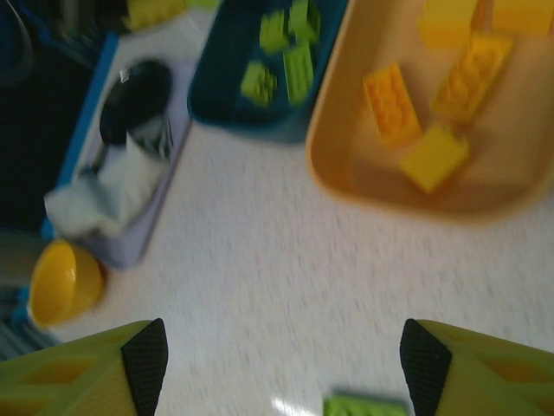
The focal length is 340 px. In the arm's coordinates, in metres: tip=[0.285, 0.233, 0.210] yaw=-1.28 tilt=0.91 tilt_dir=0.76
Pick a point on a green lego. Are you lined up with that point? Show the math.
Green lego: pixel (305, 19)
Spot straight below the gripper: (418, 327)
Offset right in the picture ≈ -0.062 m
Offset up in the picture ≈ 0.301 m
Picture right, in the arm's axes = (cos(yaw), sin(yaw)) = (cos(-1.28), sin(-1.28)) = (0.287, -0.958)
Picture up, in the arm's axes = (-sin(yaw), cos(yaw)) = (0.958, 0.287)
Move = offset right * picture right + offset up * picture up = -0.062 * (0.287, -0.958) + 0.301 * (0.958, 0.287) = (0.271, 0.146) m
Goal = tip + move = (0.285, 0.233) + (0.271, 0.146) = (0.556, 0.379) m
Distance to move = sqrt(0.271^2 + 0.146^2) = 0.308 m
Lined up (within 0.02 m)? 0.308 >= 0.02, so no
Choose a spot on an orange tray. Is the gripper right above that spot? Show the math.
Orange tray: pixel (508, 173)
Spot straight below the gripper: (418, 327)
Offset right in the picture ≈ 0.077 m
Offset up in the picture ≈ 0.105 m
Picture right, in the arm's axes = (cos(yaw), sin(yaw)) = (cos(-1.28), sin(-1.28)) = (0.287, -0.958)
Picture up, in the arm's axes = (-sin(yaw), cos(yaw)) = (0.958, 0.287)
Move = offset right * picture right + offset up * picture up = 0.077 * (0.287, -0.958) + 0.105 * (0.958, 0.287) = (0.123, -0.044) m
Goal = tip + move = (0.285, 0.233) + (0.123, -0.044) = (0.408, 0.189) m
Distance to move = sqrt(0.123^2 + (-0.044)^2) = 0.131 m
Lined up (within 0.02 m)? 0.131 >= 0.02, so no
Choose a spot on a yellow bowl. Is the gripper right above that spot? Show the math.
Yellow bowl: pixel (80, 277)
Spot straight below the gripper: (418, 327)
Offset right in the picture ≈ -0.389 m
Offset up in the picture ≈ 0.062 m
Picture right, in the arm's axes = (cos(yaw), sin(yaw)) = (cos(-1.28), sin(-1.28)) = (0.287, -0.958)
Picture up, in the arm's axes = (-sin(yaw), cos(yaw)) = (0.958, 0.287)
Move = offset right * picture right + offset up * picture up = -0.389 * (0.287, -0.958) + 0.062 * (0.958, 0.287) = (-0.052, 0.390) m
Goal = tip + move = (0.285, 0.233) + (-0.052, 0.390) = (0.233, 0.623) m
Distance to move = sqrt((-0.052)^2 + 0.390^2) = 0.393 m
Lined up (within 0.02 m)? 0.393 >= 0.02, so no
